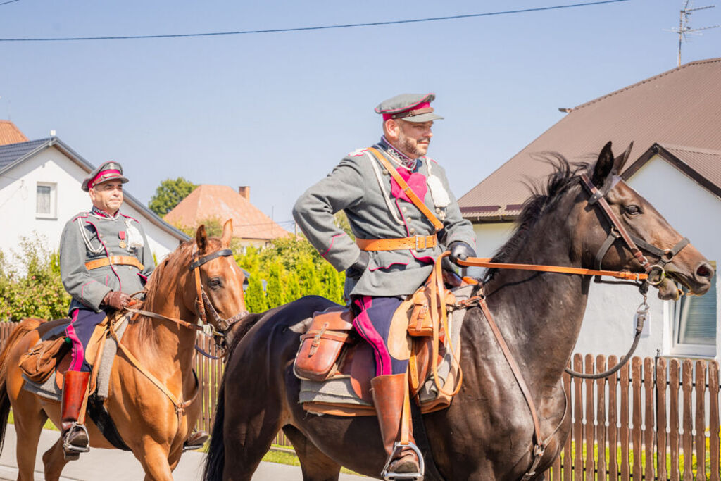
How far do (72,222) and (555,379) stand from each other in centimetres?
417

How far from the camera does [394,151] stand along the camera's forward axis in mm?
4465

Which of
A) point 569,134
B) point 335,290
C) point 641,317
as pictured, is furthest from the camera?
point 335,290

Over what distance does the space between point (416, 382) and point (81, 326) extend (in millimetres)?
3274

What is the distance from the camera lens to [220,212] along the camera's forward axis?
256ft

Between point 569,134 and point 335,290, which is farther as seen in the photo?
point 335,290

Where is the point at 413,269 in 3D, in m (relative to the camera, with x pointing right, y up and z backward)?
(0.31, -0.17, -4.27)

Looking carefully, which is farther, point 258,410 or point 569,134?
point 569,134

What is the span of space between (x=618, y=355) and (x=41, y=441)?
9000 millimetres

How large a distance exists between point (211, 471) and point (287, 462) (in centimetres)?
469

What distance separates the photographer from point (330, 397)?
425 centimetres

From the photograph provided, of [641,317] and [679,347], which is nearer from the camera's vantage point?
[641,317]

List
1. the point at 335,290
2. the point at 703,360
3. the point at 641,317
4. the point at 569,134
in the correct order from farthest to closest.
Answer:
1. the point at 335,290
2. the point at 569,134
3. the point at 703,360
4. the point at 641,317

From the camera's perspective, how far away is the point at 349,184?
4250mm

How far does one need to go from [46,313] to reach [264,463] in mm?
9733

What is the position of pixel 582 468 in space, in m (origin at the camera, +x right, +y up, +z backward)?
(2.42, -2.49, -8.02)

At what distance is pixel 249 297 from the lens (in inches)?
851

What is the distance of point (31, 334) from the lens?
22.7ft

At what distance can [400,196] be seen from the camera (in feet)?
14.0

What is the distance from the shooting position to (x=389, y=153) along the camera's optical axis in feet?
14.6

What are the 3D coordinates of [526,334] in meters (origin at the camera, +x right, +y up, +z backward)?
(0.90, -0.51, -3.98)

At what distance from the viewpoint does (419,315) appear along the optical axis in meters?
4.01

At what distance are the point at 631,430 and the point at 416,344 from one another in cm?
476
